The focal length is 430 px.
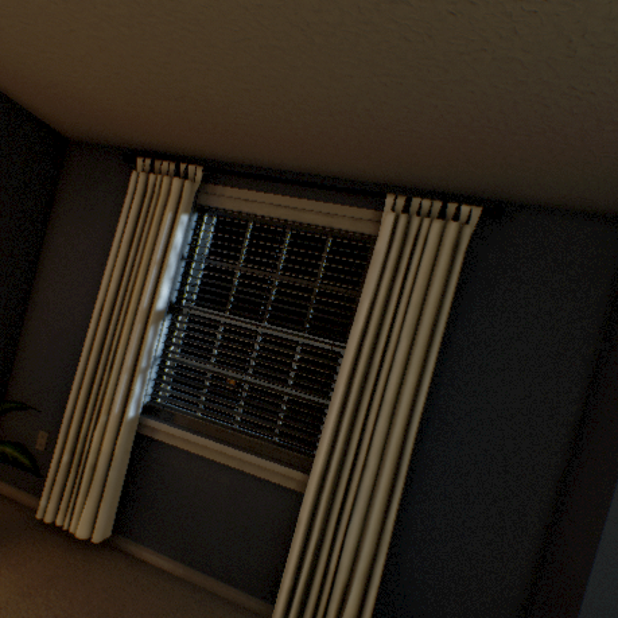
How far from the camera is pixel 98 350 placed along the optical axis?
8.11ft

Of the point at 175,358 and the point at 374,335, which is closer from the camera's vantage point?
the point at 374,335

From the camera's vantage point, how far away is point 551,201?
7.40 ft

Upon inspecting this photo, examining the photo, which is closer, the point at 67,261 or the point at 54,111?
the point at 54,111

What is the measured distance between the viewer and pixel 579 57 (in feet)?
4.45

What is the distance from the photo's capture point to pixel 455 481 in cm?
222

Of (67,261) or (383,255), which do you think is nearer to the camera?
(383,255)

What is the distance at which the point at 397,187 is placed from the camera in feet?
8.14

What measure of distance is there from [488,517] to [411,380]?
2.62ft

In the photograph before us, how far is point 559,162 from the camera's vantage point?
1.90 meters

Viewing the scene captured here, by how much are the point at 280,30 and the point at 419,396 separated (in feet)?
5.26

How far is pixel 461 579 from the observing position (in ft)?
7.04

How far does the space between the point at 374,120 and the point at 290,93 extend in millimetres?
363

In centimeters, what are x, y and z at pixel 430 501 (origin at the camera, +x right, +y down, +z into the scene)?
(62, 100, 222)

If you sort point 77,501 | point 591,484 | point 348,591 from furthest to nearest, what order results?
point 77,501
point 348,591
point 591,484

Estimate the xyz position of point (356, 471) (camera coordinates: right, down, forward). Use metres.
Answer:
(0.23, 0.82, 2.11)

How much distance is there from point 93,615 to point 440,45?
2.72m

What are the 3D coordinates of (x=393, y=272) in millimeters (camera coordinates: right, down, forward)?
(425, -174, 2319)

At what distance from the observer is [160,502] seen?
2.47 meters

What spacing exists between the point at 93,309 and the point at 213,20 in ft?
6.30

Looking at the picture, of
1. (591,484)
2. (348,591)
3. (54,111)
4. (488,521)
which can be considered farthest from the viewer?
(54,111)

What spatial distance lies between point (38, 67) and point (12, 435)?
2278 mm

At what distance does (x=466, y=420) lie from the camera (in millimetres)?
2250
